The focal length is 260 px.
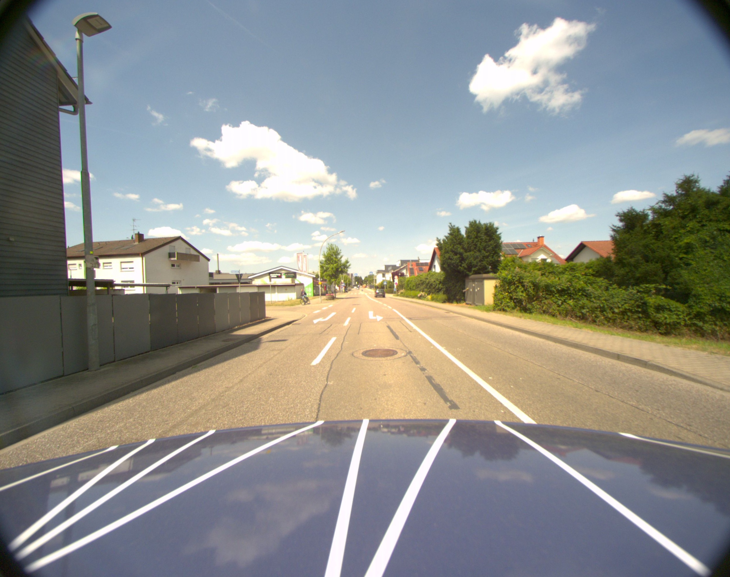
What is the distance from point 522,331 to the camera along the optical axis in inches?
341

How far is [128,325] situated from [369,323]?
854 cm

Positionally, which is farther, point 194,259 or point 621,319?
point 194,259

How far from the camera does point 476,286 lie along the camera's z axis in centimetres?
1797

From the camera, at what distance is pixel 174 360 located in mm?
6166

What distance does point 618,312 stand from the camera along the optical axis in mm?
12225

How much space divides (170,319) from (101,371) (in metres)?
2.07

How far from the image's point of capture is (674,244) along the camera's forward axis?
12576mm

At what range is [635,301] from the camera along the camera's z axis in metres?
12.0

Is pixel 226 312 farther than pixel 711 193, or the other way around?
pixel 711 193

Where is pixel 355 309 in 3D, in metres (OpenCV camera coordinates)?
(-0.86, 1.42, 19.93)

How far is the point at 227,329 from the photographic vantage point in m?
9.91

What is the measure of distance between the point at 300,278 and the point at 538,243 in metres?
41.8

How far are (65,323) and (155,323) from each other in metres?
1.95

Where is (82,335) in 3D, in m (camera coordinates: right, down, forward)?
(-5.33, 0.83, 4.81)

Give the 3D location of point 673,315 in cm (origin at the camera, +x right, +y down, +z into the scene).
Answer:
(1399, 109, 1168)

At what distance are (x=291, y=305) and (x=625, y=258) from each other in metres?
25.0

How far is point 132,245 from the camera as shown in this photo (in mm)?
40248

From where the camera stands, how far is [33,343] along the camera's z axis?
417 centimetres

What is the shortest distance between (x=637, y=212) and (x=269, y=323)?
68.3ft

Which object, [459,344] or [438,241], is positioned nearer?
[459,344]

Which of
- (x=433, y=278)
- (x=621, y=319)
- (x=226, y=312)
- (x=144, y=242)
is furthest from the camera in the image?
(x=144, y=242)

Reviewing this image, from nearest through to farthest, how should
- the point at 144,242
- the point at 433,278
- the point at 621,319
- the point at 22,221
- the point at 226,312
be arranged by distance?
the point at 22,221
the point at 226,312
the point at 621,319
the point at 433,278
the point at 144,242
